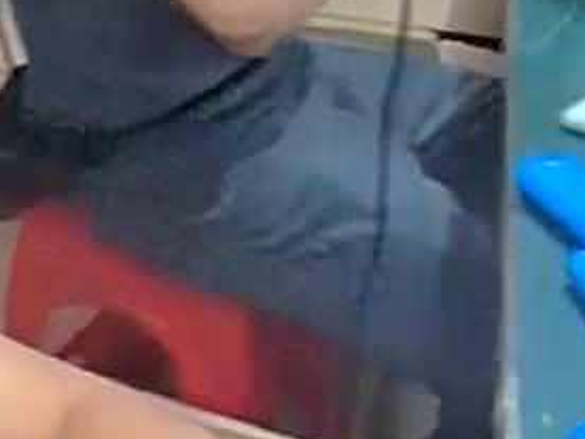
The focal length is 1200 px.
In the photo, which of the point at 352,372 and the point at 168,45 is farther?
the point at 352,372

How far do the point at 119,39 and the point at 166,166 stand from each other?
0.409ft

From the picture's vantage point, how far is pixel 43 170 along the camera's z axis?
107.8 centimetres

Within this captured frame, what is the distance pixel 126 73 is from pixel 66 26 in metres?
0.07

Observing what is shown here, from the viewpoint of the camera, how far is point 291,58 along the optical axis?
3.510 feet

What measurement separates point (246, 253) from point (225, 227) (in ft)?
0.10

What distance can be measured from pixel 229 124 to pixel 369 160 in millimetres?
130

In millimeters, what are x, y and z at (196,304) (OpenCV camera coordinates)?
(-95, 83, 1187)

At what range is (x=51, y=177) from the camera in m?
1.08

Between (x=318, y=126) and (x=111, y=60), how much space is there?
0.22 metres

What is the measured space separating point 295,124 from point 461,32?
3.757 feet

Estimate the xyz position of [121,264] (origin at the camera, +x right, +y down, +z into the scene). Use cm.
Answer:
(-16.4, 4.3, 115.7)

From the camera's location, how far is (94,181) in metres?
1.08

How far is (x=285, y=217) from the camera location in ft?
3.45

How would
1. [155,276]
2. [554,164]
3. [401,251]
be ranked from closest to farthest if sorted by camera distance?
[554,164]
[401,251]
[155,276]

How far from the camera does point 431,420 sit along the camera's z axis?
4.070ft

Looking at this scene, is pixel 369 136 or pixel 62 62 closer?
pixel 369 136

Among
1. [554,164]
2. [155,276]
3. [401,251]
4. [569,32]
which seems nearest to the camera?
[554,164]

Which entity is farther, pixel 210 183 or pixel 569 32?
pixel 210 183

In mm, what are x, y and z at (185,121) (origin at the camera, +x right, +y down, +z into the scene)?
(-97, -88, 1092)

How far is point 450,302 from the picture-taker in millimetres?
1077

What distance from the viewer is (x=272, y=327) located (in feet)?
3.88

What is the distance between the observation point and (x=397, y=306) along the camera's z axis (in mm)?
1082
